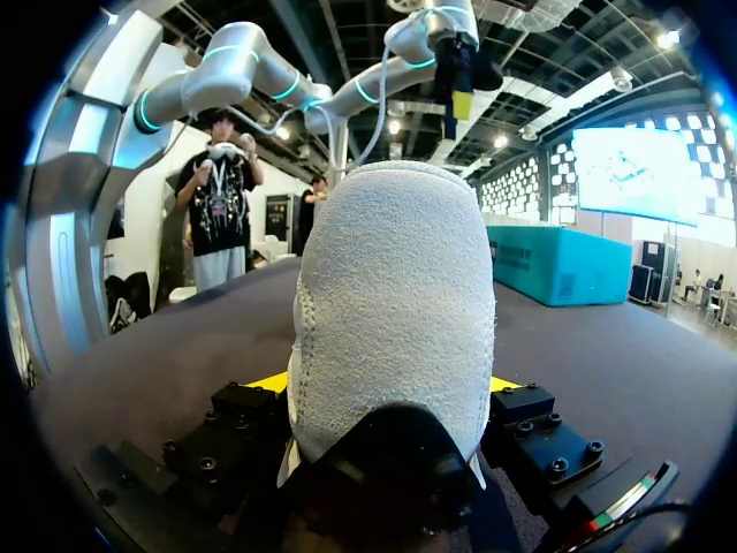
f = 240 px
The empty shoebox at column 559, row 264 lies at roughly 0.34 m from the camera.
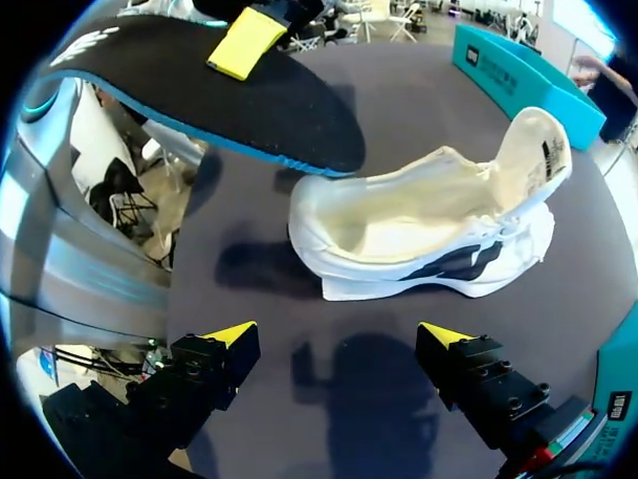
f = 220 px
The white fabric sneaker at column 429, row 230 lies at roughly 0.20 m from the camera.
